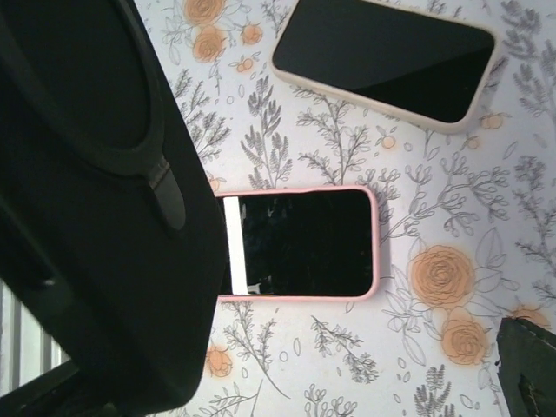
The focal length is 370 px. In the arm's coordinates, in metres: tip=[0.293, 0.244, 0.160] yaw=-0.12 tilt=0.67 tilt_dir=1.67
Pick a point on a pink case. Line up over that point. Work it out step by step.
Pink case: pixel (327, 188)
Going straight down, the gripper lands at: (373, 312)
Error right in the picture ≈ -0.027 m
Error up in the picture ≈ 0.079 m
Picture right, in the arm's axes = (cos(yaw), sin(yaw)) = (cos(-0.12), sin(-0.12)) = (0.993, -0.120)
Picture up, in the arm's axes = (-sin(yaw), cos(yaw)) = (0.120, 0.993)
Move = error right * picture right + error up * picture up = -0.027 * (0.993, -0.120) + 0.079 * (0.120, 0.993) = (-0.017, 0.082) m
Target = tip + move = (0.293, 0.244) + (-0.017, 0.082) = (0.276, 0.326) m
Distance to move = sqrt((-0.017)^2 + 0.082^2) = 0.084 m
Lined up already (within 0.02 m)? 0.084 >= 0.02, so no
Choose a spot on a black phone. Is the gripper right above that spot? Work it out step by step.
Black phone: pixel (301, 232)
Going straight down, the gripper lands at: (373, 312)
Error right in the picture ≈ -0.044 m
Error up in the picture ≈ 0.051 m
Picture right, in the arm's axes = (cos(yaw), sin(yaw)) = (cos(-0.12), sin(-0.12)) = (0.993, -0.120)
Picture up, in the arm's axes = (-sin(yaw), cos(yaw)) = (0.120, 0.993)
Move = error right * picture right + error up * picture up = -0.044 * (0.993, -0.120) + 0.051 * (0.120, 0.993) = (-0.038, 0.056) m
Target = tip + move = (0.293, 0.244) + (-0.038, 0.056) = (0.255, 0.300) m
Distance to move = sqrt((-0.038)^2 + 0.056^2) = 0.068 m
Lined up (within 0.02 m)? 0.068 >= 0.02, so no
